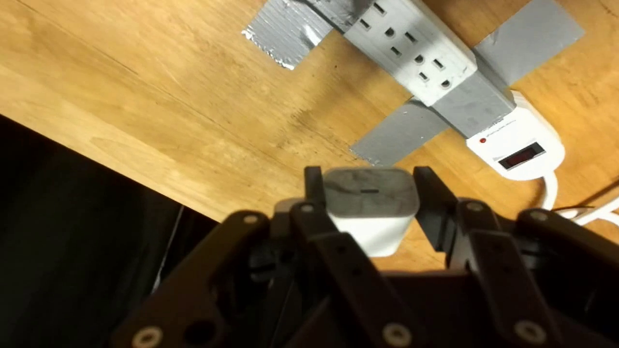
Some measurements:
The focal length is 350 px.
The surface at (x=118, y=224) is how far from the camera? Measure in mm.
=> Roughly 487 millimeters from the viewpoint.
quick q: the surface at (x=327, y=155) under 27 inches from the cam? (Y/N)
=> Y.
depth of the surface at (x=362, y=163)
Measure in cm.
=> 35.7 centimeters, roughly.
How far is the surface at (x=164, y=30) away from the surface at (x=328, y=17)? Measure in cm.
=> My estimate is 13.6 centimeters.
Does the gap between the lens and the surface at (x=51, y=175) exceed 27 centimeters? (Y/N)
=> Y.
